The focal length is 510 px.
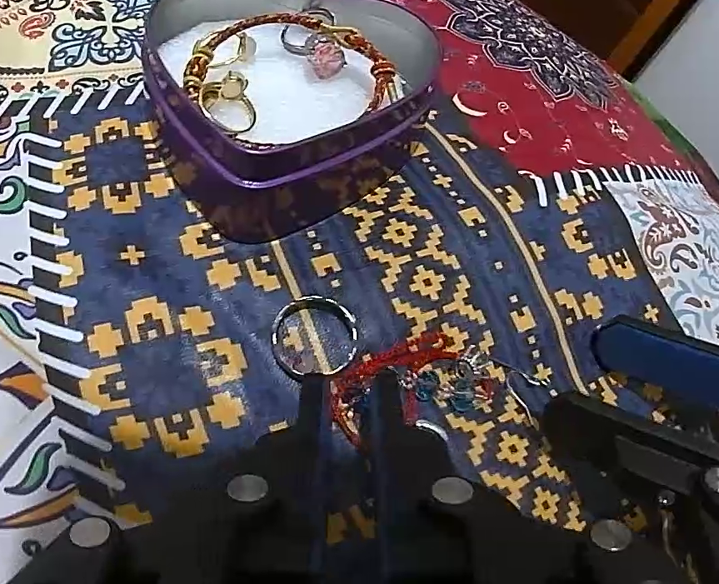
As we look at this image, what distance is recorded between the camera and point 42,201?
130 mm

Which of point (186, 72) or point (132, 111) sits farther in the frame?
point (132, 111)

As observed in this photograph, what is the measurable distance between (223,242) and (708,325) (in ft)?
0.587

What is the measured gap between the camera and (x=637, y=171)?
7.89 inches

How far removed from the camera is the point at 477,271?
0.499 feet

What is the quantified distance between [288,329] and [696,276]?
0.531 ft

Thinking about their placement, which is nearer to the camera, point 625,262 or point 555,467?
point 555,467

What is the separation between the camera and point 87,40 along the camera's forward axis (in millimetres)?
164

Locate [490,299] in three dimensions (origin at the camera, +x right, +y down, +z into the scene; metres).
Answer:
(0.039, 0.002, 0.149)

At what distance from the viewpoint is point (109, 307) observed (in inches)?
4.79

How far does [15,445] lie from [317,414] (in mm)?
64

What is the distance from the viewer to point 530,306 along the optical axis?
0.152m

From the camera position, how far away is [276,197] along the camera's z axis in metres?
0.129

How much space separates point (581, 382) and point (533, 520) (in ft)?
0.283

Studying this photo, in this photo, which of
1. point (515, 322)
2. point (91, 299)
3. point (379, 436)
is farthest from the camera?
point (515, 322)

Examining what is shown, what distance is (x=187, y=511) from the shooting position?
0.243 feet

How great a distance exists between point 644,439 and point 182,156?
0.466ft

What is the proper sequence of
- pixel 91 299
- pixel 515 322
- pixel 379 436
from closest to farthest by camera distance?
pixel 379 436, pixel 91 299, pixel 515 322

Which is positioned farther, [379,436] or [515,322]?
[515,322]

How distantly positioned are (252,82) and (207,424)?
10.2cm

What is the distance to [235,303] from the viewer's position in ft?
0.433

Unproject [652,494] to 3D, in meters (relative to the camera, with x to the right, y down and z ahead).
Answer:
(0.069, 0.049, 0.100)

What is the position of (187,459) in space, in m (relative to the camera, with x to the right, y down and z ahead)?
(-0.039, 0.039, 0.108)
